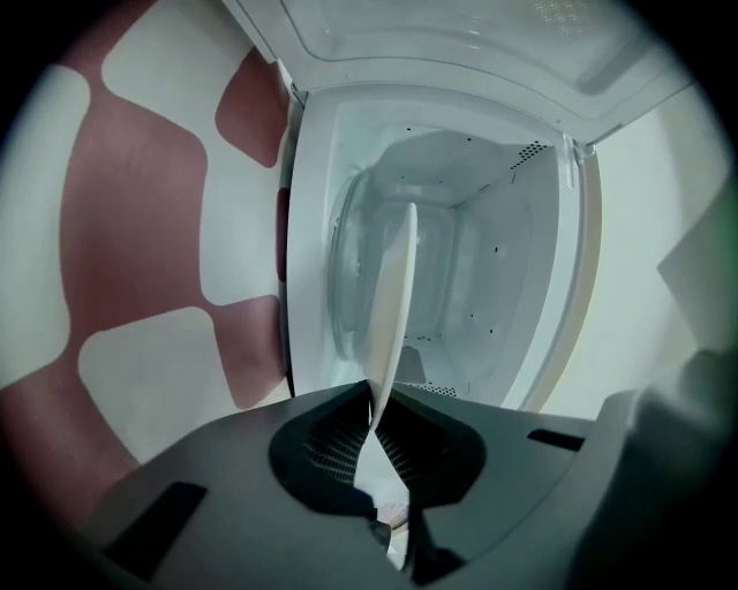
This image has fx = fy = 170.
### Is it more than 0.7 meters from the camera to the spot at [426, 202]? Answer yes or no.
No.

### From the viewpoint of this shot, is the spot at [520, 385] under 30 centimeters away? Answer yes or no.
Yes.

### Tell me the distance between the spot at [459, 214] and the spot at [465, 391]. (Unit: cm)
31 centimeters.

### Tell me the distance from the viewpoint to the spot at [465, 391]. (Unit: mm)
202 millimeters.

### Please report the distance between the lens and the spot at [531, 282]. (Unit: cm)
12 centimeters.

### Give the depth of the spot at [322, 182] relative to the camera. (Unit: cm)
11 centimeters.

